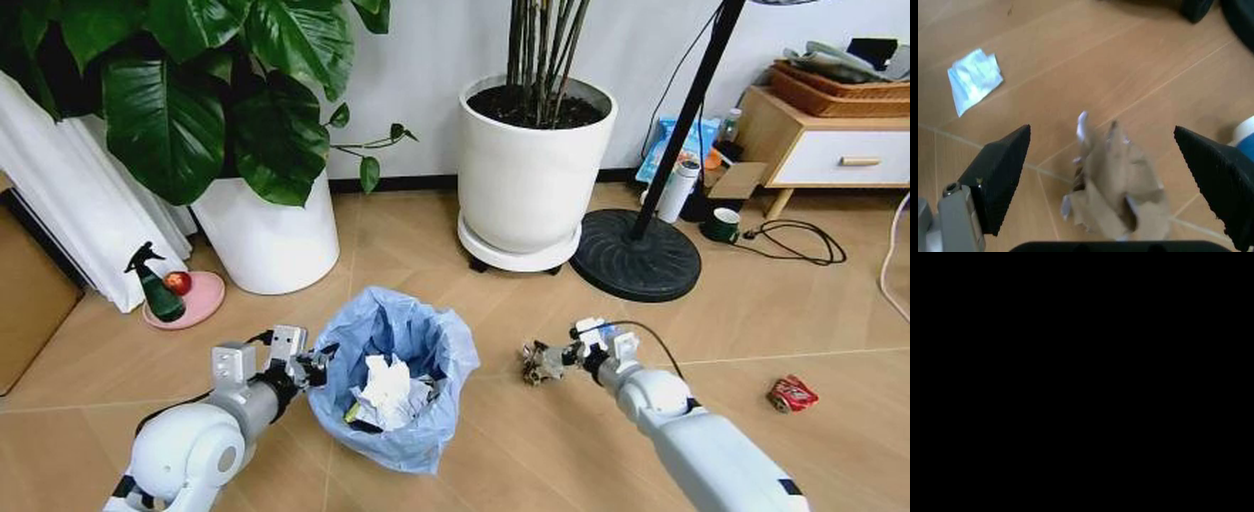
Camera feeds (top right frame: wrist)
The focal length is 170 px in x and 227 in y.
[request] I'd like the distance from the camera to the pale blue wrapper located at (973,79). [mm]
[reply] Its depth is about 339 millimeters.
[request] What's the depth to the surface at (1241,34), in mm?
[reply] 328 millimeters, roughly.
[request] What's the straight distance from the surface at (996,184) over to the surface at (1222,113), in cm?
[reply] Estimated: 34.7 centimeters.
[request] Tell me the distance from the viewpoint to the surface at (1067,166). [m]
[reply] Depth: 0.261 meters.
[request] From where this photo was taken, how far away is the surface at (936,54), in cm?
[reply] I'd estimate 38.3 centimeters.
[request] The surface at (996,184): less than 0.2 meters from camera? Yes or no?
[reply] yes
